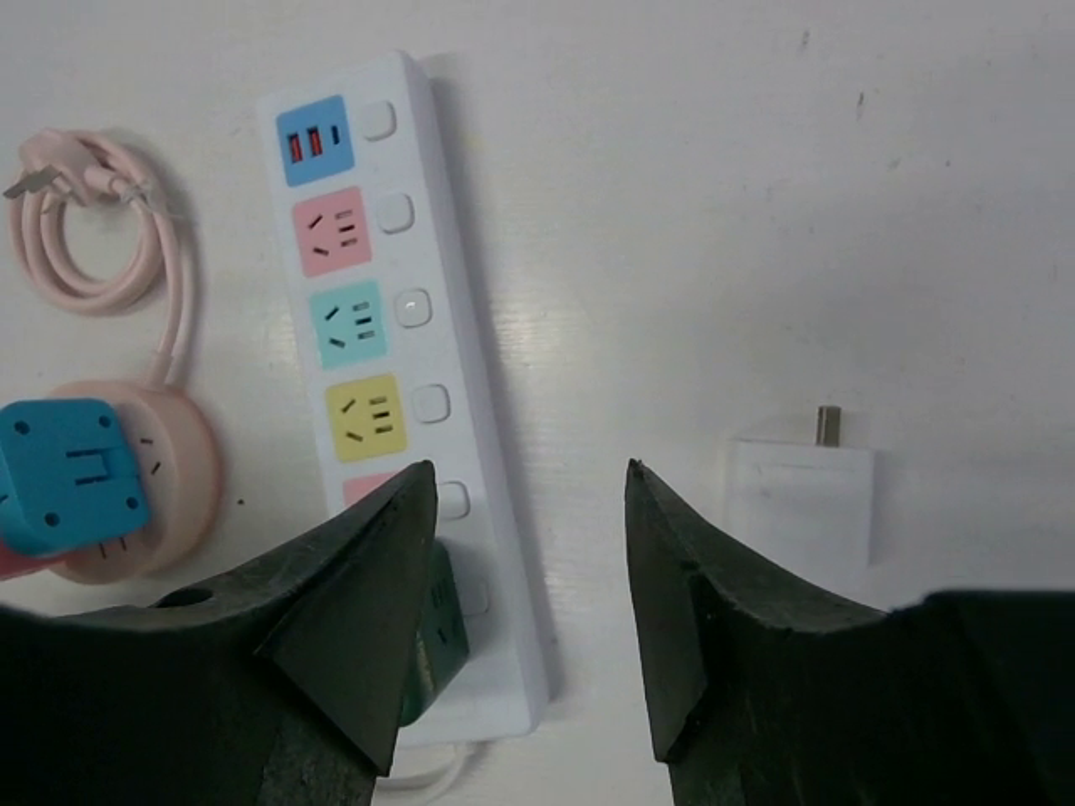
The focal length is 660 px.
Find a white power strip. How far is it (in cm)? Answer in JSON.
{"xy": [387, 331], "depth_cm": 28.4}
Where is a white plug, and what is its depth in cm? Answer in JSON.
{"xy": [800, 499], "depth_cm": 25.1}
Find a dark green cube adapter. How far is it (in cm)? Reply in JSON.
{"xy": [442, 647], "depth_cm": 24.7}
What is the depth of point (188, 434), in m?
0.320
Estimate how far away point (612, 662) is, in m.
0.294
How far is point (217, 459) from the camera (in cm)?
33.5
